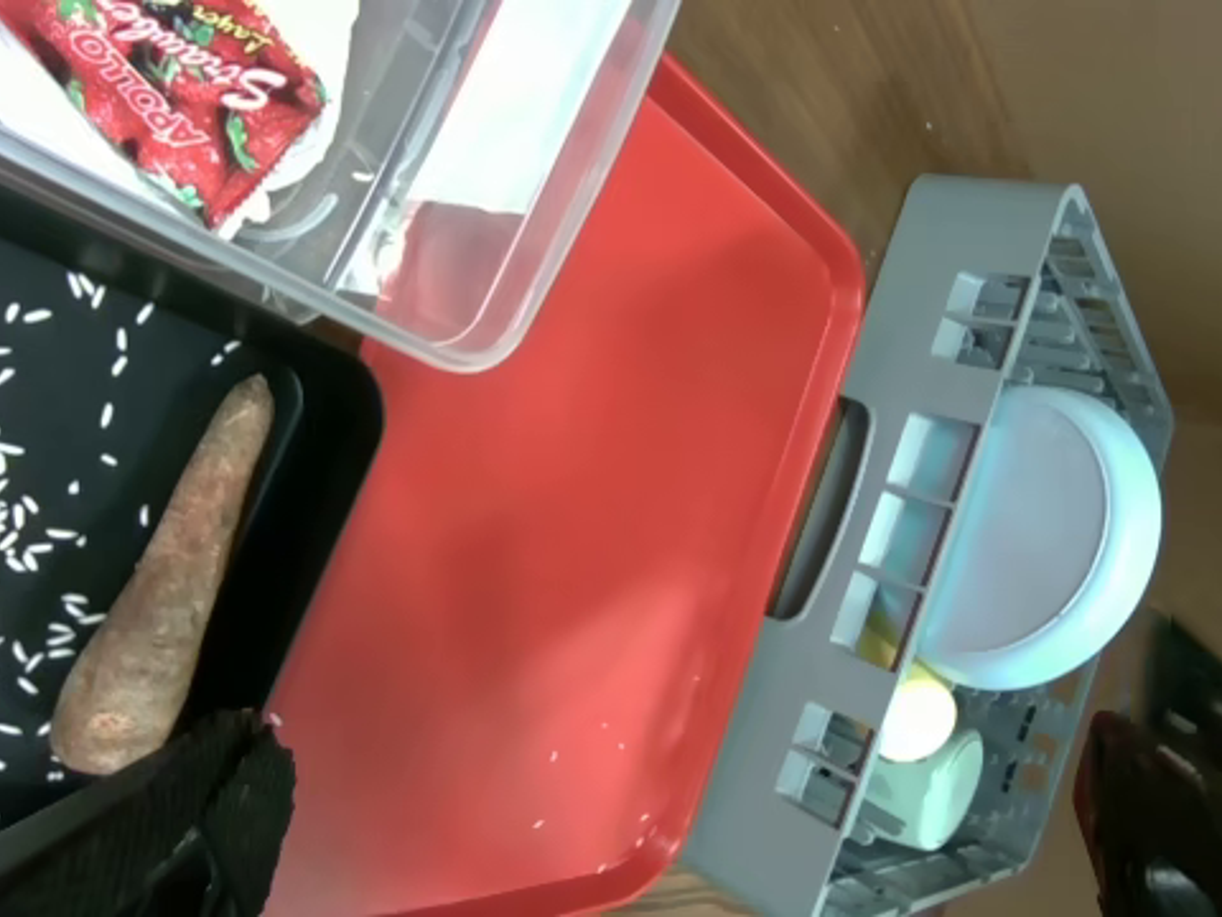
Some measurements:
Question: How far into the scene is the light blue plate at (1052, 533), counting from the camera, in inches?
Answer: about 16.9 inches

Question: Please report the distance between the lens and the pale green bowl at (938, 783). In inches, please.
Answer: about 22.5 inches

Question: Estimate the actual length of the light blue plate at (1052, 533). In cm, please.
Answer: about 16.2 centimetres

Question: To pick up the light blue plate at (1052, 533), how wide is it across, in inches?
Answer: about 4.0 inches

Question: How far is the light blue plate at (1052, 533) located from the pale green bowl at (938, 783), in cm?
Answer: about 23.4 centimetres

